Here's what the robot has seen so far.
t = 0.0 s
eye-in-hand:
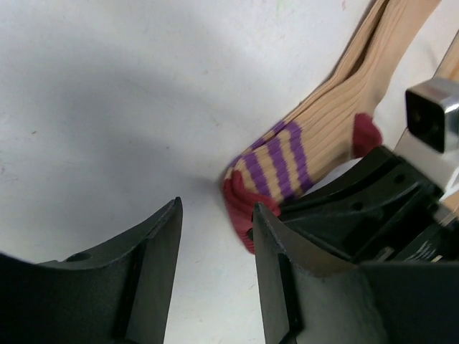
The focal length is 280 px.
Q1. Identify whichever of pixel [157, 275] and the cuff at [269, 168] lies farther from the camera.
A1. cuff at [269, 168]

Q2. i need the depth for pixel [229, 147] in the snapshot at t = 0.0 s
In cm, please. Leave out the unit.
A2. 19.2

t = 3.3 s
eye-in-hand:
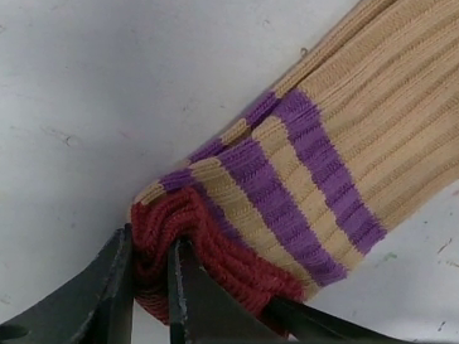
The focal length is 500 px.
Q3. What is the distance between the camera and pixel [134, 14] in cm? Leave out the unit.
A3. 12.8

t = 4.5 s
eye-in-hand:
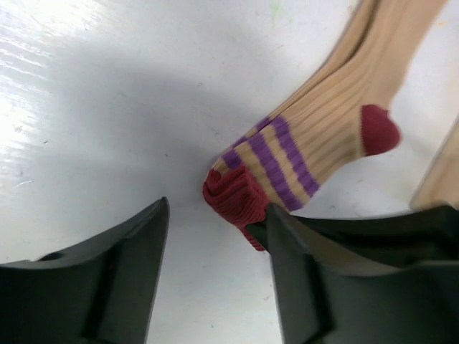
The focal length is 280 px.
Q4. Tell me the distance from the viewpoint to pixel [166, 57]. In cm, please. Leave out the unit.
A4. 15.7

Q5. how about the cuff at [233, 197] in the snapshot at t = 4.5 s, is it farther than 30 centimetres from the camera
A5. nope

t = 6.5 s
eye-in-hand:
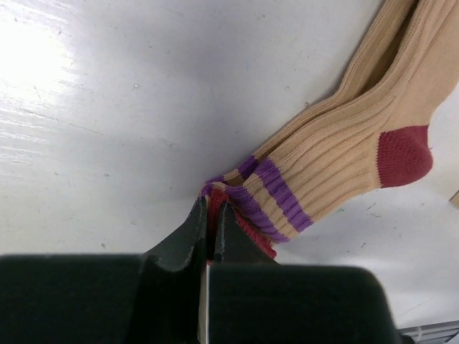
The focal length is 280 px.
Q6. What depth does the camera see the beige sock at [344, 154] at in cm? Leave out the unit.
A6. 17.0

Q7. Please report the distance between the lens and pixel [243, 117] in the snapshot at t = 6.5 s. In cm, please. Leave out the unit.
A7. 14.5

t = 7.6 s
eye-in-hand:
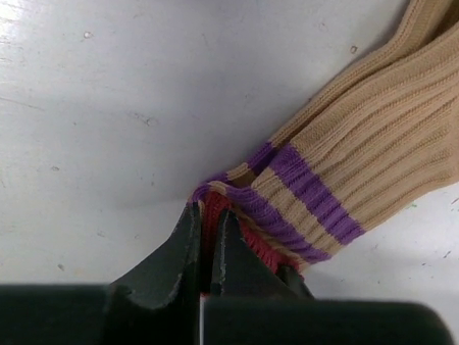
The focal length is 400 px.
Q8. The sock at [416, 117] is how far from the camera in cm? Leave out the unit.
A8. 15.8

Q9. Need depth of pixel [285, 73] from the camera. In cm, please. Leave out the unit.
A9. 13.8

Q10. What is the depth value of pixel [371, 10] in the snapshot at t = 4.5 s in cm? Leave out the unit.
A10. 20.5

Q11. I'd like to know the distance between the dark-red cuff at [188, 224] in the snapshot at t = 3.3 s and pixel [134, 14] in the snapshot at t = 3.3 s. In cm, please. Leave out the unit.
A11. 6.1

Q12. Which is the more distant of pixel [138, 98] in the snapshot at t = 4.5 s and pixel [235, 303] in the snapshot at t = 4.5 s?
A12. pixel [235, 303] in the snapshot at t = 4.5 s

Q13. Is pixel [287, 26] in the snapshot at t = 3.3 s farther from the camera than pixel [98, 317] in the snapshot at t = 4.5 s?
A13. yep

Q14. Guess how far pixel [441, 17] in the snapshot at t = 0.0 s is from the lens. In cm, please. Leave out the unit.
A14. 29.3

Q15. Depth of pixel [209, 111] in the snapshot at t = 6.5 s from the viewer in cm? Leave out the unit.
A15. 13.8

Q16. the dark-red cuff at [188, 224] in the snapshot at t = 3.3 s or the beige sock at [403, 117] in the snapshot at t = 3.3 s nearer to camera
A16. dark-red cuff

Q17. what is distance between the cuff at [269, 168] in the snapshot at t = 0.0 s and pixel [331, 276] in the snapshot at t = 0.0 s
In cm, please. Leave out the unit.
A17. 17.7

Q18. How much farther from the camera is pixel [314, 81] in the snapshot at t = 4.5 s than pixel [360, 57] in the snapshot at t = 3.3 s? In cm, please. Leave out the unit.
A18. 4.5

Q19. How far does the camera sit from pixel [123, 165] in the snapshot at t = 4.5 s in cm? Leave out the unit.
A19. 16.8

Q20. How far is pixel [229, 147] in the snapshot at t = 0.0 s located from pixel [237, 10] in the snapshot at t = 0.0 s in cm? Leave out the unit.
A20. 8.2

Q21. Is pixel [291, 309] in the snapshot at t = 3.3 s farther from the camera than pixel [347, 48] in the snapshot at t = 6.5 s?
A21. yep

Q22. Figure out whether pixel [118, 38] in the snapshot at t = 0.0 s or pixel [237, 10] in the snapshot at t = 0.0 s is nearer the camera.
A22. pixel [118, 38] in the snapshot at t = 0.0 s

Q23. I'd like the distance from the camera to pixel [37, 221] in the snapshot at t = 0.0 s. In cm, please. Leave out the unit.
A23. 13.8

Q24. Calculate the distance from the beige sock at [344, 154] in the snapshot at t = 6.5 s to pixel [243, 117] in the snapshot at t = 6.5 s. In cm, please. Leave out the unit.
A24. 7.0

